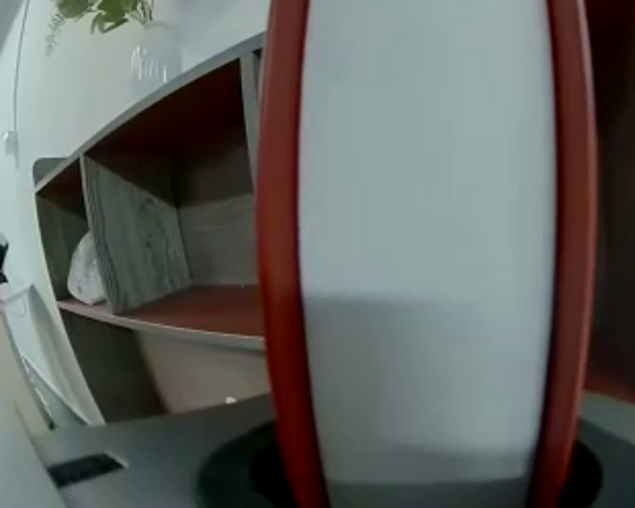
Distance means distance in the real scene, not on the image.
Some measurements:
From point (197, 238) to point (189, 392) it is 34.7 cm.
Of point (552, 201) and point (197, 238), the one farther from the camera is point (197, 238).
Point (615, 271) lies at roughly 17.4 cm from the camera.
The z-distance from the camera to point (189, 46) is 41.4 cm.
Of the pair point (189, 392) and point (209, 304), the one farther out is point (189, 392).
From where the picture was taken, point (197, 324) is about 31.4 cm away.
